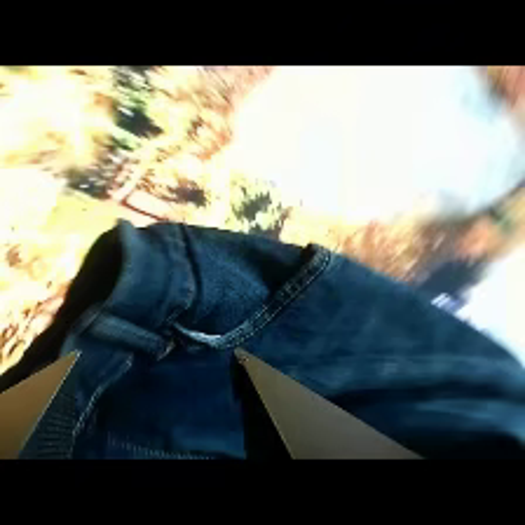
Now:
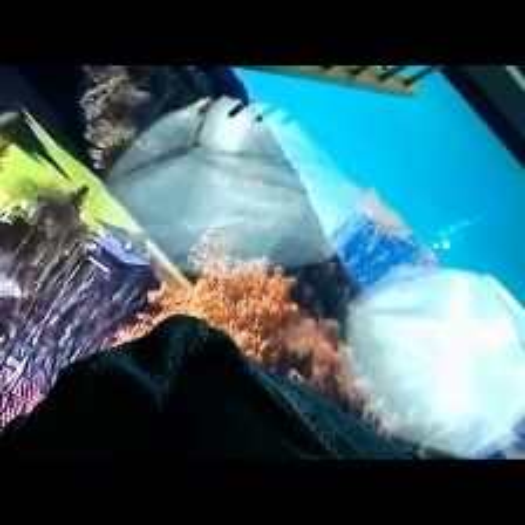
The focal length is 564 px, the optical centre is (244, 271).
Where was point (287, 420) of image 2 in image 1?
on the gripper
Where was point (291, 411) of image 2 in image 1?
on the gripper
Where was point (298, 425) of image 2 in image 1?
on the gripper
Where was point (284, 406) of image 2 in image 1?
on the gripper
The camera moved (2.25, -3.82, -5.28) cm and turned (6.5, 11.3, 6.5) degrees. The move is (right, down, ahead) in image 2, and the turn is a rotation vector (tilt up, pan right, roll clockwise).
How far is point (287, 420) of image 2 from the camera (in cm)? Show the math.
Same point in image 1: it moves with the camera, so can't triangulate
Depth ≈ 11.5 cm
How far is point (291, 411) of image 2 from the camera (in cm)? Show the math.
Same point in image 1: it moves with the camera, so can't triangulate
Depth ≈ 11.9 cm
